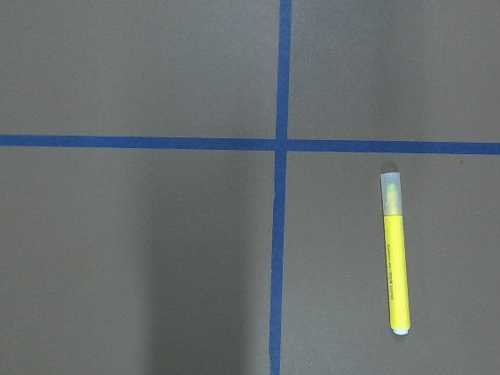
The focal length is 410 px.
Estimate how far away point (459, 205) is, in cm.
34.7
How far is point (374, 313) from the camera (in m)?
0.351
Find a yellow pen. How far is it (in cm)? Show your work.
Pixel: (396, 278)
Opposite edges: (389, 173), (401, 334)
Span in pixels = √((401 - 389)² + (334 - 173)²) = 161 px
Real span ≈ 13.3 cm
Depth = focal length · real span / span in pixels = 410 · 13.3 / 161 = 33.9 cm
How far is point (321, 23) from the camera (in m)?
0.352
